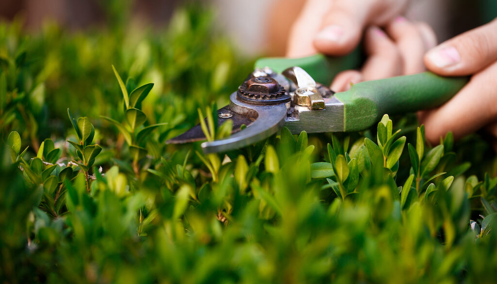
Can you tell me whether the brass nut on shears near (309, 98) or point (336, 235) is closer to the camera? Point (336, 235)
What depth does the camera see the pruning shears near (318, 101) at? ~0.306 meters
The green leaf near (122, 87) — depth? ~0.287 meters
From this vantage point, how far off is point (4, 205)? ~0.226 meters
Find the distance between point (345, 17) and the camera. ~0.425 meters
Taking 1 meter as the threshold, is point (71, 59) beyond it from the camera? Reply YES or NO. NO
